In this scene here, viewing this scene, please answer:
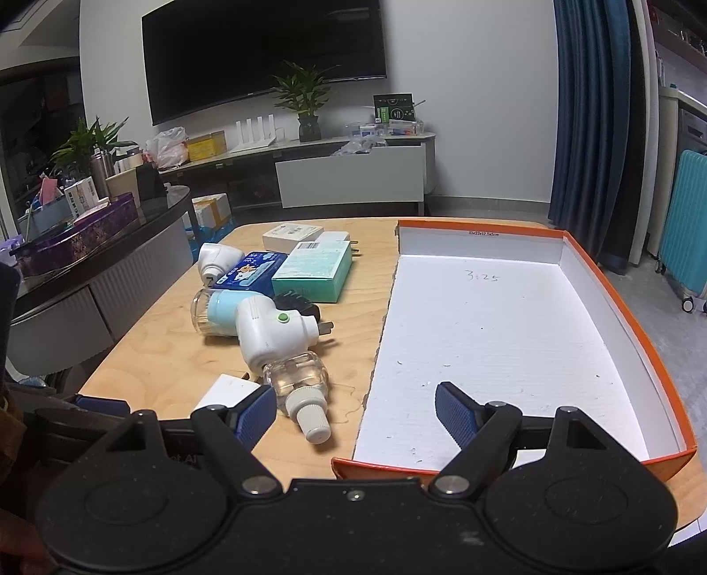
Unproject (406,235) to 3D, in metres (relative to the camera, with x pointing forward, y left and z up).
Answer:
(0.403, -0.062, 0.095)

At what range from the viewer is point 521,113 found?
1.29 m

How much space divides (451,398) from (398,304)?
220mm

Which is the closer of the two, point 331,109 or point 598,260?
point 598,260

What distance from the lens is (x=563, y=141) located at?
117.7cm

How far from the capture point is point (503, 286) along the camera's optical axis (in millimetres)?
339

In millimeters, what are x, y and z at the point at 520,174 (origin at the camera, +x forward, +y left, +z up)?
(1503, -881, 733)

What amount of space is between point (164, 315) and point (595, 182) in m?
1.47

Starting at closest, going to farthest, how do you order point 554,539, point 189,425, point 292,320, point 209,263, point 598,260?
1. point 554,539
2. point 189,425
3. point 292,320
4. point 209,263
5. point 598,260

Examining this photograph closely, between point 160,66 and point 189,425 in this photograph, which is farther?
point 160,66

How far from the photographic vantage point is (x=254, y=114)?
144.6cm

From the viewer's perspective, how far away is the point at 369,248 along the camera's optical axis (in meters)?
0.45

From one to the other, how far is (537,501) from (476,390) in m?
0.19

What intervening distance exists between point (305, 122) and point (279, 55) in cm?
41.7

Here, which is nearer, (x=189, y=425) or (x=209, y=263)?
(x=189, y=425)

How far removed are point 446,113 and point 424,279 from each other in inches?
56.61

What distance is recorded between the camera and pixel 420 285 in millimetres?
355

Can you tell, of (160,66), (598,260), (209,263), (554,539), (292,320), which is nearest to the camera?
(554,539)

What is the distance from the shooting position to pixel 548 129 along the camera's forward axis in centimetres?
129.8

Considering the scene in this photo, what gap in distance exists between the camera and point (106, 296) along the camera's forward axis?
0.52 m

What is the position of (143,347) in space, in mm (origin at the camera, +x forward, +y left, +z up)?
(305, 233, -40)

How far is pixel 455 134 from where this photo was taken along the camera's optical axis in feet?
4.74

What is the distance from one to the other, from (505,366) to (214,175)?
154.3 centimetres
